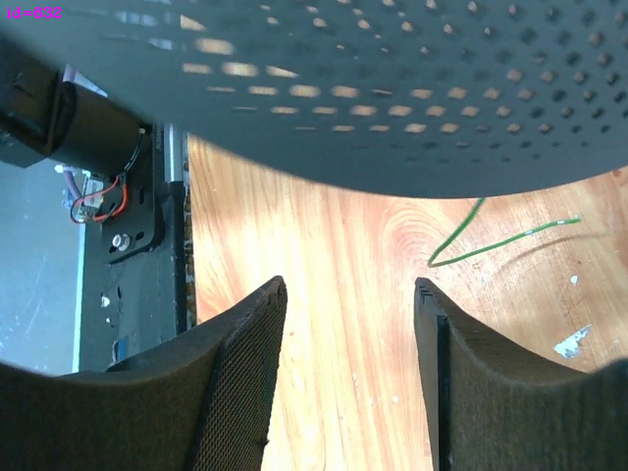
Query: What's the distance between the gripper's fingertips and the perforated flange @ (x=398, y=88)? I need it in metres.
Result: about 0.094 metres
